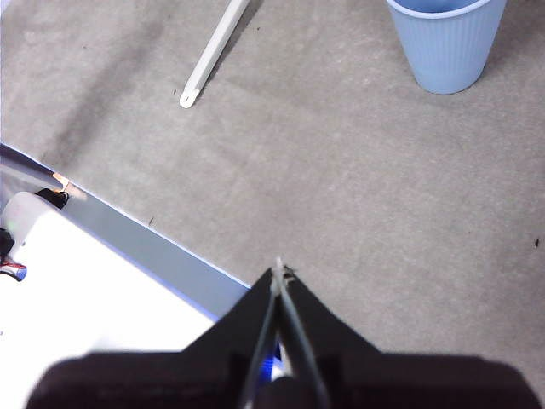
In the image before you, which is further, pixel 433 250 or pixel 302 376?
pixel 433 250

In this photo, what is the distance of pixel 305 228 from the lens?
1.115 ft

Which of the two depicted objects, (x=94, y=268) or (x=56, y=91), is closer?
(x=94, y=268)

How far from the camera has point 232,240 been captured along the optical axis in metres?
0.364

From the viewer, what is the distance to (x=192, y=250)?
378 mm

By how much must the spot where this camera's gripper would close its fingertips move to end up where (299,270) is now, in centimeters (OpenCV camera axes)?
(1.7, 3.2, 19.7)

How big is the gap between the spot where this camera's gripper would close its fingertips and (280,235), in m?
0.213

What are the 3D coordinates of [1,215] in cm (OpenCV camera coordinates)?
(-36.9, 1.6, 51.1)

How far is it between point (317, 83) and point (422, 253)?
192mm

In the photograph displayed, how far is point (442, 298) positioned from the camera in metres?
0.282

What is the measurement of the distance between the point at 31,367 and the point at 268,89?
0.393 metres

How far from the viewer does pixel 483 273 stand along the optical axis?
0.910 feet

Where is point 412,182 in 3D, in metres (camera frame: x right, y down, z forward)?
(0.109, -0.017, 0.316)

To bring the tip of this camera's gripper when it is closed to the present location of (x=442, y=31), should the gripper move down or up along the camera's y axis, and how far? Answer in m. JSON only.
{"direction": "up", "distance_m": 0.136}

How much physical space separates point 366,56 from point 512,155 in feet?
0.519

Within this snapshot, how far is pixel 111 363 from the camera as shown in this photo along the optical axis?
56mm

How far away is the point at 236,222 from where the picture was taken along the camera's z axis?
36.8 cm

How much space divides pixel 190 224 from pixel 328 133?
16.4 cm

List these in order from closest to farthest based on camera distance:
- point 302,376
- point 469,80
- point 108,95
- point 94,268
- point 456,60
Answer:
point 302,376
point 456,60
point 469,80
point 94,268
point 108,95

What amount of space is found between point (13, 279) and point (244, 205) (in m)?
0.314

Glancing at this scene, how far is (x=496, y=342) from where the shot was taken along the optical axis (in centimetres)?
26.1

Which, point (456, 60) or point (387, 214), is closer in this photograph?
point (456, 60)

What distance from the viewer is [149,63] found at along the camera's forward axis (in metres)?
0.481

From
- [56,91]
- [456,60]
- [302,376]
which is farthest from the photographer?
[56,91]

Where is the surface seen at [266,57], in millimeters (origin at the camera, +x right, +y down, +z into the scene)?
(-14, -157, 414)

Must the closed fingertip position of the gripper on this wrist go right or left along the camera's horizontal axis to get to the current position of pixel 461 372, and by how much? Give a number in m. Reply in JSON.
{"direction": "right", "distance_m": 0.027}

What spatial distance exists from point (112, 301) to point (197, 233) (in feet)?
0.378
